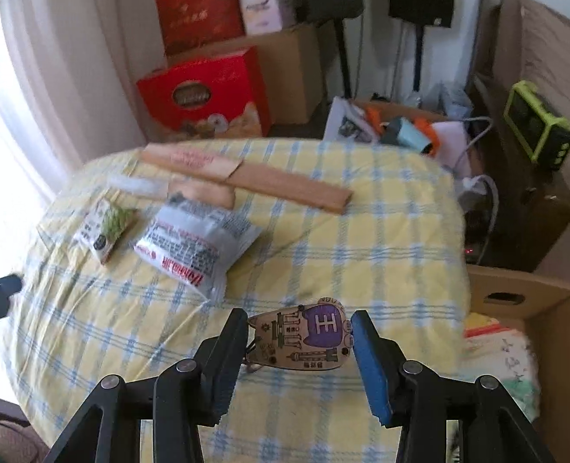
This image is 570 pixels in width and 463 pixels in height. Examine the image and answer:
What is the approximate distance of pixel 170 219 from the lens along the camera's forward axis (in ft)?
0.668

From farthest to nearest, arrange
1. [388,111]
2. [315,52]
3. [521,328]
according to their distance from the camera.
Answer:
[315,52] → [388,111] → [521,328]

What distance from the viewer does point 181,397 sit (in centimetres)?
6.0

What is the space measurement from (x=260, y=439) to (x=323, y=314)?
86 millimetres

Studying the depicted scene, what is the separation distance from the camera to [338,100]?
1.968 feet

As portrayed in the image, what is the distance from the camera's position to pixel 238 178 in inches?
10.29

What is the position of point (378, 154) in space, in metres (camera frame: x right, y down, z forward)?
(0.098, -0.083, 0.265)

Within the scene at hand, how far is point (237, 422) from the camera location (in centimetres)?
12.8

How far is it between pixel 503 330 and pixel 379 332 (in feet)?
1.019

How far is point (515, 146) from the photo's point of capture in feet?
0.982

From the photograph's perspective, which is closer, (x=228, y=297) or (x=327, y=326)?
(x=327, y=326)

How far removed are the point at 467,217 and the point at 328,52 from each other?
740 millimetres

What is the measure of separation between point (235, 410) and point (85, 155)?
587 millimetres

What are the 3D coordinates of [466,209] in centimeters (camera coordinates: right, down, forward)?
(33.1, -4.5, 40.9)

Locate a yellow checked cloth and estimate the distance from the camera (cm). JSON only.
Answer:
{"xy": [349, 236], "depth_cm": 20.4}

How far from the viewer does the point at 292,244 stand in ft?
0.681

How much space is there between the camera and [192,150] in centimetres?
30.9

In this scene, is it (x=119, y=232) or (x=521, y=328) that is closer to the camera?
(x=119, y=232)
